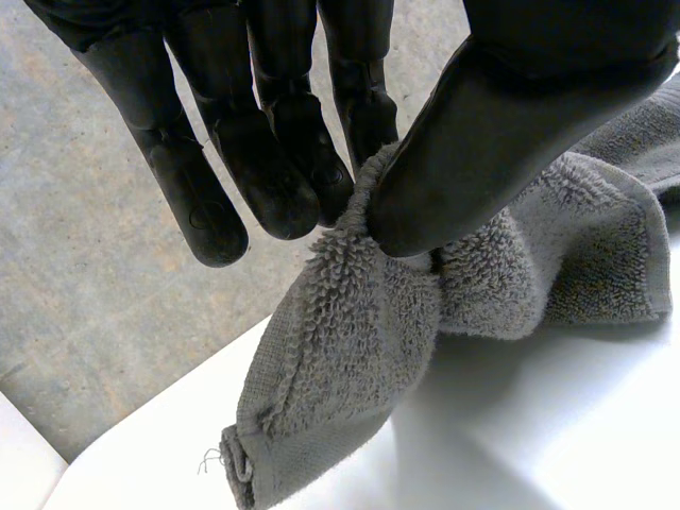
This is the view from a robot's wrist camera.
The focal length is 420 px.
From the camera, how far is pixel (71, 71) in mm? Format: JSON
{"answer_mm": 533}
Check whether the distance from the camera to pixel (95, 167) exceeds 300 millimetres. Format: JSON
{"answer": true}
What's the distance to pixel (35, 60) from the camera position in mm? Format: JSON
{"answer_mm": 520}
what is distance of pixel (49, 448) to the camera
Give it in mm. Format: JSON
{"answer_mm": 530}
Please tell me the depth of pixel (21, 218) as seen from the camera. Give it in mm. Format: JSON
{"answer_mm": 525}
